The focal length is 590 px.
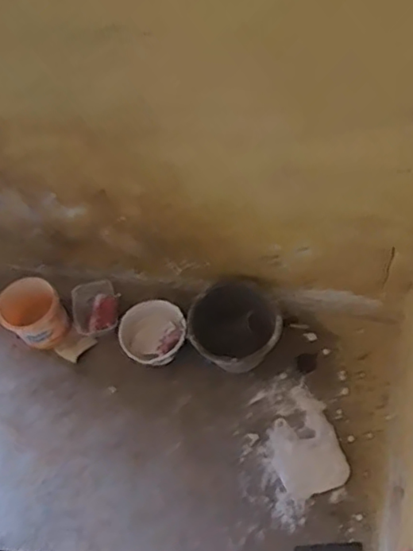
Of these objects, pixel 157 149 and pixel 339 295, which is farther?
pixel 339 295

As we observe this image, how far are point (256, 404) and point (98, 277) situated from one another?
24.58 inches

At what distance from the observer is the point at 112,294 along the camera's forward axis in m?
1.782

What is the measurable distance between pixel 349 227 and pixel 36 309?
87.6 centimetres

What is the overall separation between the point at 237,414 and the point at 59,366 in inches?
21.88

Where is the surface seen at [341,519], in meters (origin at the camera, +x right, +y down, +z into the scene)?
(0.335, 0.606, 1.395)

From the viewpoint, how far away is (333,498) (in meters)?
1.419

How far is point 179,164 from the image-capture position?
128.8cm

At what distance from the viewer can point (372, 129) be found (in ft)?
3.563

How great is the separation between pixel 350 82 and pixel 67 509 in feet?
3.925

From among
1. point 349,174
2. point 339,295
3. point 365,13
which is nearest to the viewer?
point 365,13

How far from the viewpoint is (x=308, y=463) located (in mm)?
1461

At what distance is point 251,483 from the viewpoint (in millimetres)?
1477

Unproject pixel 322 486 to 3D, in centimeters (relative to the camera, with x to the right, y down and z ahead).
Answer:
(29.3, 53.5, 143.0)

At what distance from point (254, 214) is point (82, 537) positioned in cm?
91.5

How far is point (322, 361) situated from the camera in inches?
64.51

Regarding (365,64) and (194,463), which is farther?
(194,463)

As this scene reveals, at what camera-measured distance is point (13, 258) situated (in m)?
1.808

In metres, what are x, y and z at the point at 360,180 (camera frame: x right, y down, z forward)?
(0.318, -0.193, 1.208)

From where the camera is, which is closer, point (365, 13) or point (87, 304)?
point (365, 13)

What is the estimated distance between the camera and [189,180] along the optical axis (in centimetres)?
132.1

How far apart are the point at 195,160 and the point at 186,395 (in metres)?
0.687

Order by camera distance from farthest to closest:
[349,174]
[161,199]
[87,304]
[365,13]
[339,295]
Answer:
[87,304] → [339,295] → [161,199] → [349,174] → [365,13]
